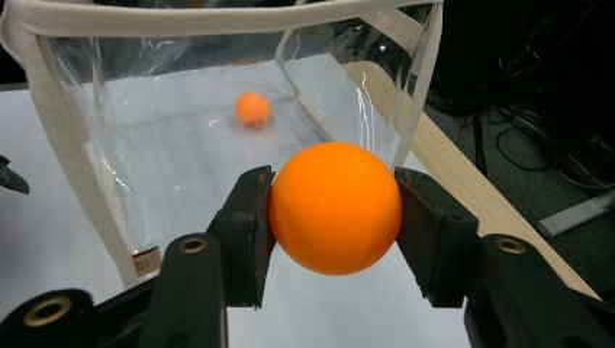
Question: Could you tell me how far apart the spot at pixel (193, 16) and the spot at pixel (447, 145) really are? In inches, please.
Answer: 16.7 in

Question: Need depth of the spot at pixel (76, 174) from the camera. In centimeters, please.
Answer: 14.1 cm

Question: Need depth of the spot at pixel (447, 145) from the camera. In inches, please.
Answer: 18.1 in

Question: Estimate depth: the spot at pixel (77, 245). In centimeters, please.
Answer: 26.6 cm

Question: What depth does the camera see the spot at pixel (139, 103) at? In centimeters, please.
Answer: 37.8 cm

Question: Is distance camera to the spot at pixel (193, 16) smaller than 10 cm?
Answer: no

